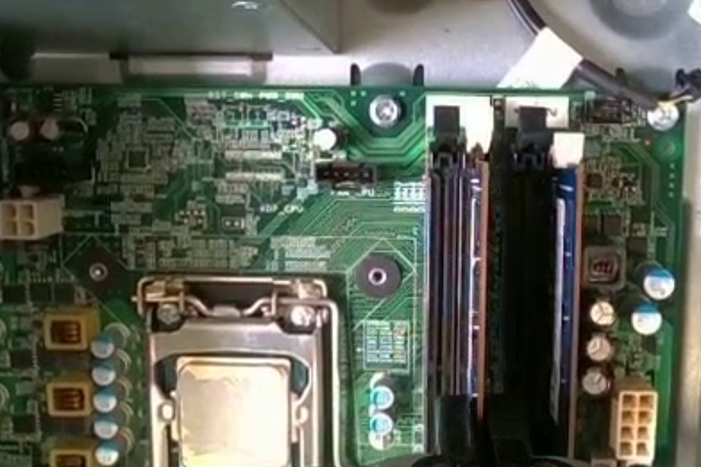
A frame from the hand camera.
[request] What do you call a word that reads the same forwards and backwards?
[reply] It is called a palindrome.
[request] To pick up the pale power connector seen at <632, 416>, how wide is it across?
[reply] 1.2 cm
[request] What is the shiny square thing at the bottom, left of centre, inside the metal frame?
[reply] It is a computer processor, with its metal lid facing up.
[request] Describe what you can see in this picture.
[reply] I see the inside of a computer from above, with a circuit board carrying a processor in a metal frame, memory modules in upright slots, and various small components and connectors.
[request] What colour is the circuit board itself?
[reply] Mostly green.
